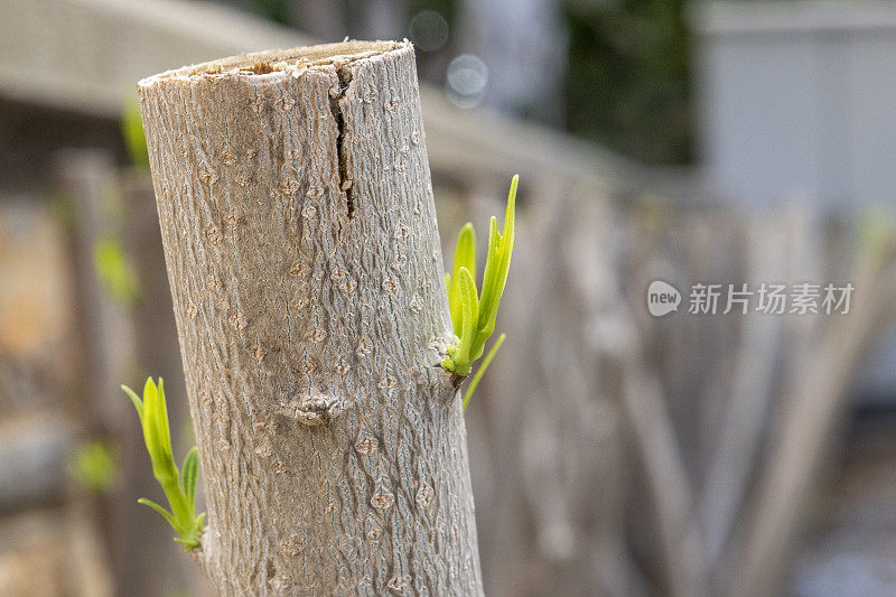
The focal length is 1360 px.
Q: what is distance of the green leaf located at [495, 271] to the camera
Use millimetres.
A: 264 millimetres
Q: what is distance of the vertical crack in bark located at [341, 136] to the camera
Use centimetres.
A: 25.3 centimetres
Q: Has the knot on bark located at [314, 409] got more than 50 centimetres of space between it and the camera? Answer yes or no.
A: No
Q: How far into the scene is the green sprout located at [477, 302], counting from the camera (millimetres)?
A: 262 millimetres
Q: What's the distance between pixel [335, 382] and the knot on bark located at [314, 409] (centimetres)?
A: 0.7 centimetres
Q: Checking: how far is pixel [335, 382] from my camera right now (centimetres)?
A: 25.7 centimetres
